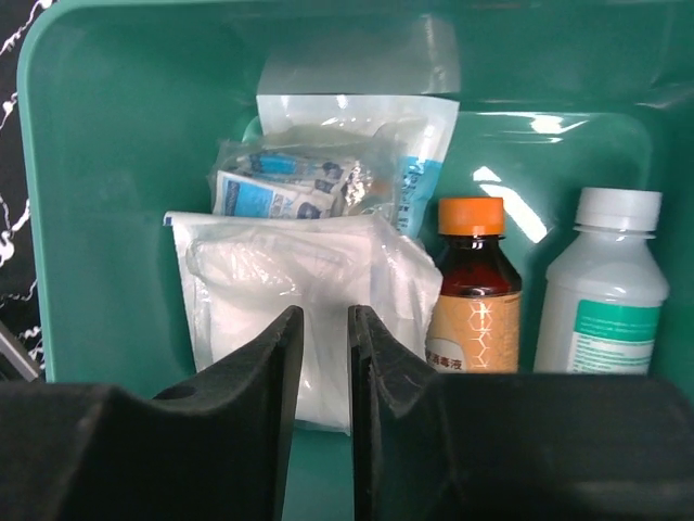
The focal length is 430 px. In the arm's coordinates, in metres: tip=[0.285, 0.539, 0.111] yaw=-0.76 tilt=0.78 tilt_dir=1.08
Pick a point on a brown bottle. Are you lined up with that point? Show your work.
Brown bottle: at (473, 331)
Where the gripper would land if lowered vertically: (329, 308)
Error right in the picture ~ 0.051 m
Error up in the picture ~ -0.015 m
Picture right, in the arm's axes = (cos(yaw), sin(yaw)) = (cos(-0.76), sin(-0.76)) = (0.725, -0.689)
Picture up, in the arm's axes = (-sin(yaw), cos(yaw)) = (0.689, 0.725)
Move = error right * picture right + error up * picture up = 0.051 * (0.725, -0.689) + (-0.015) * (0.689, 0.725) = (0.027, -0.046) m
Goal = tip + move = (0.285, 0.539) + (0.027, -0.046) = (0.312, 0.493) m
Distance to move = sqrt(0.027**2 + (-0.046)**2) = 0.053 m
Lined up (within 0.02 m)? 0.053 >= 0.02, so no
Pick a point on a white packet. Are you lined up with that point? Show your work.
White packet: at (246, 268)
Where the gripper would land if lowered vertically: (329, 308)
Error right in the picture ~ -0.030 m
Error up in the picture ~ 0.014 m
Picture right, in the arm's axes = (cos(yaw), sin(yaw)) = (cos(-0.76), sin(-0.76)) = (0.725, -0.689)
Picture up, in the arm's axes = (-sin(yaw), cos(yaw)) = (0.689, 0.725)
Move = error right * picture right + error up * picture up = -0.030 * (0.725, -0.689) + 0.014 * (0.689, 0.725) = (-0.012, 0.031) m
Goal = tip + move = (0.285, 0.539) + (-0.012, 0.031) = (0.273, 0.570) m
Distance to move = sqrt((-0.012)**2 + 0.031**2) = 0.033 m
Lined up (within 0.02 m)? 0.033 >= 0.02, so no
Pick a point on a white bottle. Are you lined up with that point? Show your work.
White bottle: at (608, 288)
Where the gripper would land if lowered vertically: (329, 308)
Error right in the picture ~ 0.103 m
Error up in the picture ~ 0.005 m
Picture right, in the arm's axes = (cos(yaw), sin(yaw)) = (cos(-0.76), sin(-0.76)) = (0.725, -0.689)
Picture up, in the arm's axes = (-sin(yaw), cos(yaw)) = (0.689, 0.725)
Move = error right * picture right + error up * picture up = 0.103 * (0.725, -0.689) + 0.005 * (0.689, 0.725) = (0.078, -0.067) m
Goal = tip + move = (0.285, 0.539) + (0.078, -0.067) = (0.363, 0.472) m
Distance to move = sqrt(0.078**2 + (-0.067)**2) = 0.103 m
Lined up (within 0.02 m)? 0.103 >= 0.02, so no
